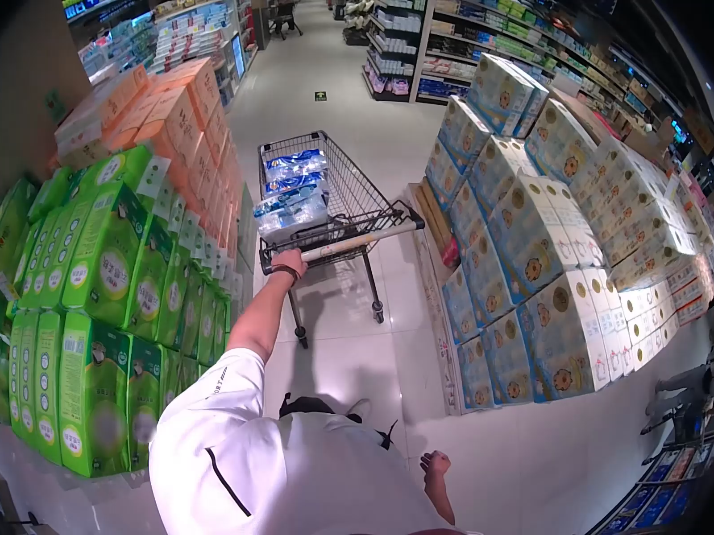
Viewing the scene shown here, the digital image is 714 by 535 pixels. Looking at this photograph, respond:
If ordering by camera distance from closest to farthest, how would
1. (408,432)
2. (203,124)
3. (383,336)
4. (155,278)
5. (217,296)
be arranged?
(155,278) → (203,124) → (217,296) → (408,432) → (383,336)

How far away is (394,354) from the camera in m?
1.571

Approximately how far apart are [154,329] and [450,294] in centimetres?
135.7

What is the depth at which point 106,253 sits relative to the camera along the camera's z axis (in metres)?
0.401

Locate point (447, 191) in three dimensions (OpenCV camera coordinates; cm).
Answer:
(52.2, -44.1, 148.3)

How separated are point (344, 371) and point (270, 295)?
112.2cm

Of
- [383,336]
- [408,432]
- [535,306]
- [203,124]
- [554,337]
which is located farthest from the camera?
[383,336]

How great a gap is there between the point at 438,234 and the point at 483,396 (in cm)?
97.7

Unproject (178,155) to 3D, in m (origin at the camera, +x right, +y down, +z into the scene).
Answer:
(-0.549, -0.362, 0.674)

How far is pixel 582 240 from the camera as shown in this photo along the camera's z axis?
671 mm

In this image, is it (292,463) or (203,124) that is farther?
(203,124)

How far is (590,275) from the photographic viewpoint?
2.023 feet

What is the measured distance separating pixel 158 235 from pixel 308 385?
117.2 cm

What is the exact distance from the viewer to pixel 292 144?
1.277 metres

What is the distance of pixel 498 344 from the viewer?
3.260 ft

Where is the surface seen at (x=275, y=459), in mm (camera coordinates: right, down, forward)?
(-79, 192, 217)

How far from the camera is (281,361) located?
1488 mm

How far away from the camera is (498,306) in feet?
3.235

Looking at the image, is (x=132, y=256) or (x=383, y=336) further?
(x=383, y=336)

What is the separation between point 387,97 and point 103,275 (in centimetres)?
319.3

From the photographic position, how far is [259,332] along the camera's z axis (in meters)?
0.440

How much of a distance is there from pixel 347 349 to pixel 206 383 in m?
1.347

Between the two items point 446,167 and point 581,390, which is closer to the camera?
point 581,390
